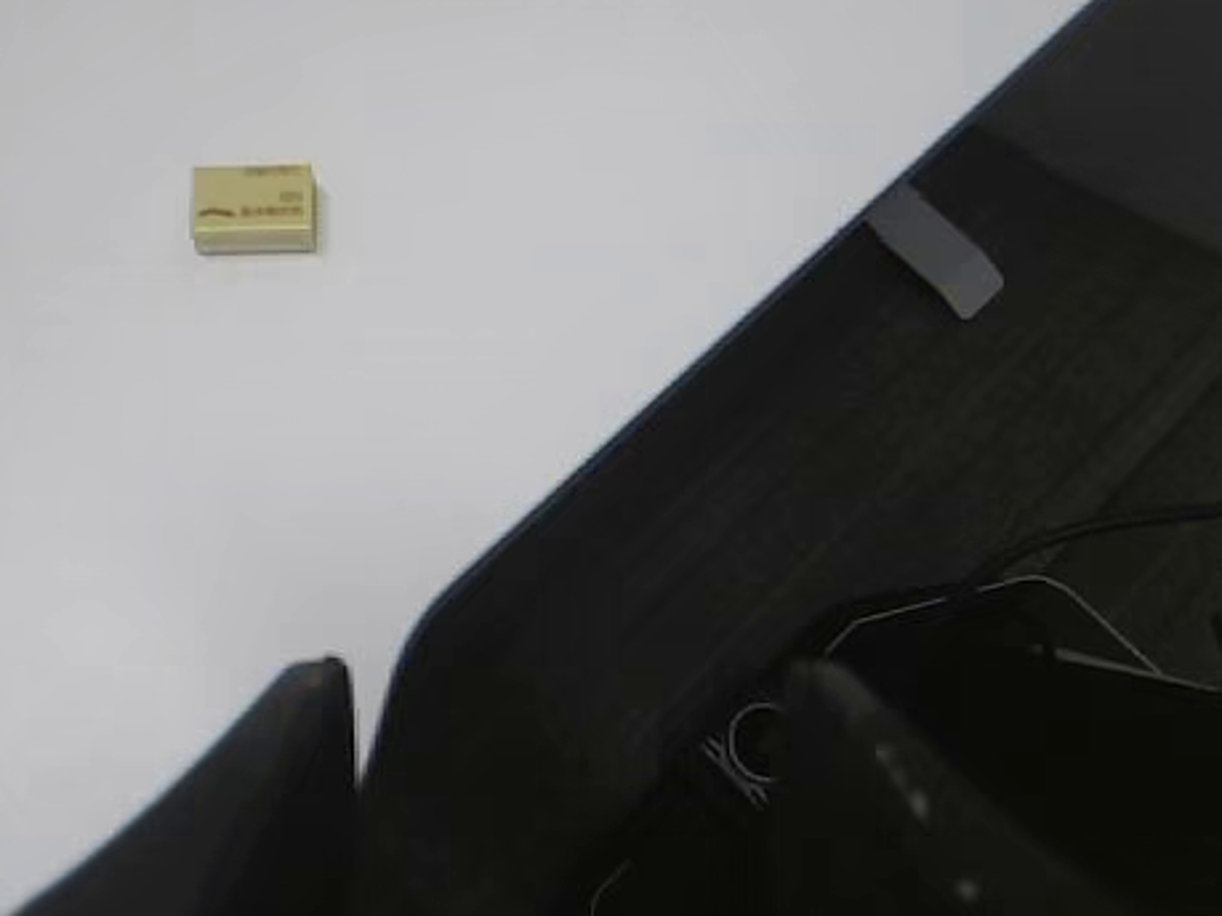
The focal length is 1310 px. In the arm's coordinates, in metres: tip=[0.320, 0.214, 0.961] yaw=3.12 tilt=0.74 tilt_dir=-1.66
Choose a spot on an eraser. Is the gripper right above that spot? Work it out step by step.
Eraser: at (248, 206)
Spot straight below the gripper: (470, 890)
Offset right in the picture: about -0.069 m
Offset up in the picture: about 0.161 m
Picture right, in the arm's axes = (cos(yaw), sin(yaw)) = (cos(3.12), sin(3.12)) = (-1.000, 0.022)
Picture up, in the arm's axes = (-sin(yaw), cos(yaw)) = (-0.022, -1.000)
Move = offset right * picture right + offset up * picture up = -0.069 * (-1.000, 0.022) + 0.161 * (-0.022, -1.000) = (0.065, -0.163) m
Goal = tip + move = (0.320, 0.214) + (0.065, -0.163) = (0.385, 0.051) m
Length of the move = sqrt(0.065^2 + (-0.163)^2) = 0.175 m
Lined up (within 0.02 m)? 0.175 >= 0.02, so no
